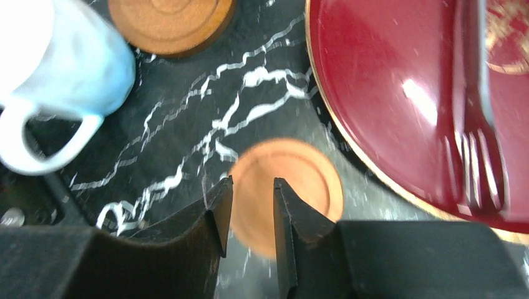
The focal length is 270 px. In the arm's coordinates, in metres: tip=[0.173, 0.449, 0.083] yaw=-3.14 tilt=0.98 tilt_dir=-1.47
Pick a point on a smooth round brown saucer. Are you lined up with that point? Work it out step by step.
Smooth round brown saucer: at (283, 158)
Spot straight below the gripper: (264, 182)
Error right in the image ≈ 0.014 m
Error up in the image ≈ 0.018 m
Image right, in the arm's axes = (cos(yaw), sin(yaw)) = (cos(-3.14), sin(-3.14)) = (-1.000, -0.002)
Image up, in the arm's axes = (-sin(yaw), cos(yaw)) = (0.002, -1.000)
Move = error right × image right + error up × image up = 0.014 × (-1.000, -0.002) + 0.018 × (0.002, -1.000) = (-0.014, -0.018) m
New position = tip + move = (0.173, 0.449) + (-0.014, -0.018) = (0.159, 0.431) m
Distance to move = √((-0.014)² + (-0.018)²) = 0.023 m
Lined up (within 0.02 m)? 0.023 ≥ 0.02, so no
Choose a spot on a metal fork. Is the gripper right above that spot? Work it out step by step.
Metal fork: at (483, 169)
Spot straight below the gripper: (264, 182)
Error right in the image ≈ 0.141 m
Error up in the image ≈ 0.008 m
Image right, in the arm's axes = (cos(yaw), sin(yaw)) = (cos(-3.14), sin(-3.14)) = (-1.000, -0.002)
Image up, in the arm's axes = (-sin(yaw), cos(yaw)) = (0.002, -1.000)
Move = error right × image right + error up × image up = 0.141 × (-1.000, -0.002) + 0.008 × (0.002, -1.000) = (-0.141, -0.008) m
New position = tip + move = (0.173, 0.449) + (-0.141, -0.008) = (0.032, 0.441) m
Distance to move = √((-0.141)² + (-0.008)²) = 0.141 m
Lined up (within 0.02 m)? 0.141 ≥ 0.02, so no
